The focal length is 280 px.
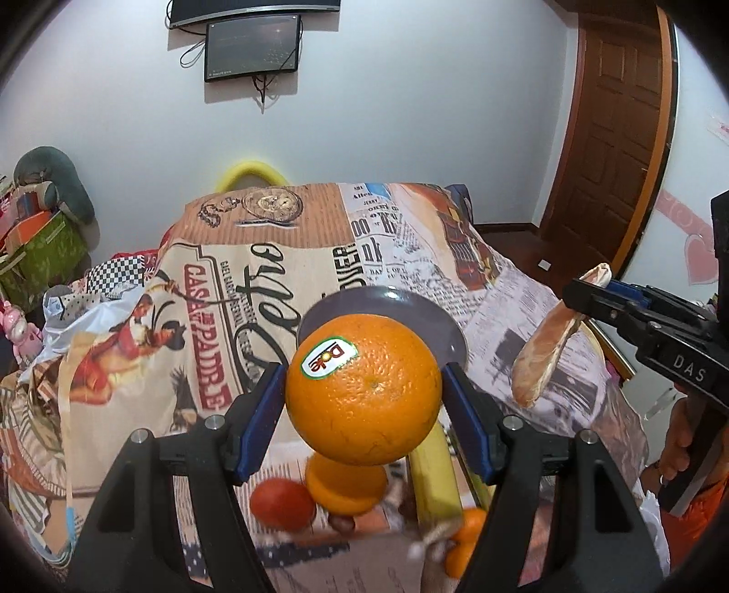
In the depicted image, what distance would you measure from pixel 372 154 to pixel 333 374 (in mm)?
1400

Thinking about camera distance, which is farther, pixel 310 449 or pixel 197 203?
pixel 197 203

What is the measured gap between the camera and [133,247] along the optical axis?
1.07 metres

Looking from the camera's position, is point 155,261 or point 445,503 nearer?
point 445,503

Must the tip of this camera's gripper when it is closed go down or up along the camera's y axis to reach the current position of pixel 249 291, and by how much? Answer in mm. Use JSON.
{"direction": "up", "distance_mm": 38}

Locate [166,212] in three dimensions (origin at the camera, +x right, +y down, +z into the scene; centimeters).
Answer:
(-96.4, -39.4, 106.6)

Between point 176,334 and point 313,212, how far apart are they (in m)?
0.37

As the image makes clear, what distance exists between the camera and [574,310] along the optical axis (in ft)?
0.44

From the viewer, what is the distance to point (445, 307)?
1.263 ft

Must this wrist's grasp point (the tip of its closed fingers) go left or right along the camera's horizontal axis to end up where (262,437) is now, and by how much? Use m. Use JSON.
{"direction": "left", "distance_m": 0.033}

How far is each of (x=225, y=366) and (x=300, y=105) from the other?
118.5cm

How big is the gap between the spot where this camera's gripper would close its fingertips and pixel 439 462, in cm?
12.7

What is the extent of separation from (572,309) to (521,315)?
0.27 metres

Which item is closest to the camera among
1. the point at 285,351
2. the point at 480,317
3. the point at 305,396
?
the point at 305,396

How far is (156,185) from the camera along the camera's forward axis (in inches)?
38.02

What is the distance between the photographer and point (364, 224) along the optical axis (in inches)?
20.69

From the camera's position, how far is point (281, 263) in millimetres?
429

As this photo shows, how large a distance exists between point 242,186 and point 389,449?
51.84 inches

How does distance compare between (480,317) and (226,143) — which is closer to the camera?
(480,317)

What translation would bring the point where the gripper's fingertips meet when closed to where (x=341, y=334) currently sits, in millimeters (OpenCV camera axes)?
(-9, -19, -24)

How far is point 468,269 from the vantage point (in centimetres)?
46.0

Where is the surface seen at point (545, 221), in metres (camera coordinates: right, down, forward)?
(1.470, -0.595, 1.896)

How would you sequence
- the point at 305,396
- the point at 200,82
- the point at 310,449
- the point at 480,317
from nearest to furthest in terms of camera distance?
the point at 305,396
the point at 310,449
the point at 480,317
the point at 200,82

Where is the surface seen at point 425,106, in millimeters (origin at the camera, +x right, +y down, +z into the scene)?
(310, -966, 1188)

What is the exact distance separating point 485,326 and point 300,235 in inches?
13.87

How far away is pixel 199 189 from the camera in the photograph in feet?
3.55

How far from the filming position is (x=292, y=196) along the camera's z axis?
57.5 cm
